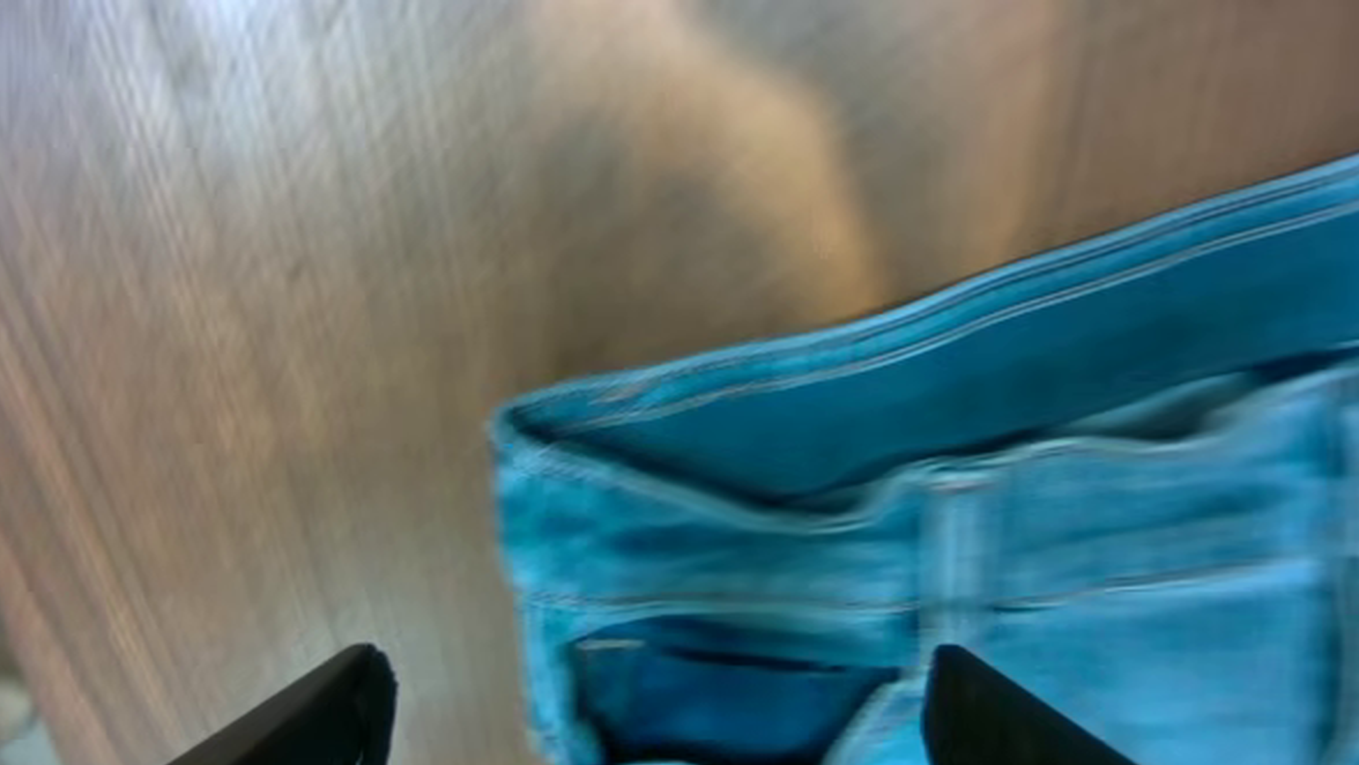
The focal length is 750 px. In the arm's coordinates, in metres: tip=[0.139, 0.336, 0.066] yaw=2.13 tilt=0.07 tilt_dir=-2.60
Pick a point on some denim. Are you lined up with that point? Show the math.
Denim: pixel (1055, 472)
Going straight down, the gripper lands at: (658, 437)
Error right in the image: about 0.088 m
Error up in the image: about -0.005 m
Image right, in the arm's axes = (cos(yaw), sin(yaw)) = (cos(2.13), sin(2.13)) = (-0.531, 0.848)
Image up, in the arm's axes = (-sin(yaw), cos(yaw)) = (-0.848, -0.531)
Move = error right * image right + error up * image up = 0.088 * (-0.531, 0.848) + (-0.005) * (-0.848, -0.531) = (-0.042, 0.077) m
Goal = tip + move = (0.139, 0.336) + (-0.042, 0.077) = (0.097, 0.413) m
Distance to move = sqrt((-0.042)^2 + 0.077^2) = 0.088 m
Lined up (within 0.02 m)? 0.088 >= 0.02, so no
